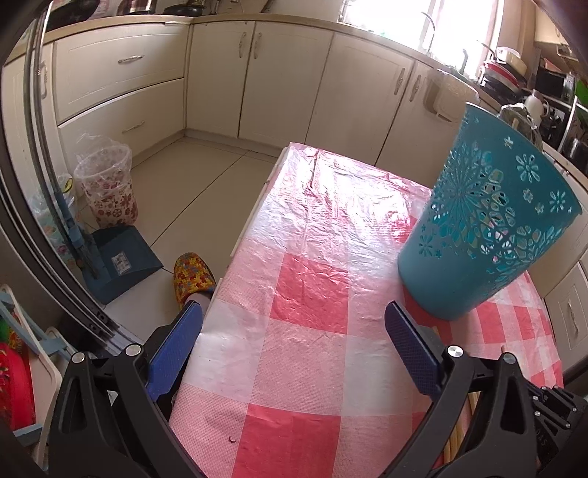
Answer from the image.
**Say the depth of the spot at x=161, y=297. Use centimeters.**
55.0 centimeters

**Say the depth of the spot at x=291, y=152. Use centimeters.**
29.0 centimeters

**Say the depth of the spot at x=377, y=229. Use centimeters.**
22.9 centimeters

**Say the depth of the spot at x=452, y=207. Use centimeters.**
13.0 centimeters

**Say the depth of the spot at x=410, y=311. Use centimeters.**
16.6 centimeters

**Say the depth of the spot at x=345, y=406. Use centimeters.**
10.6 centimeters

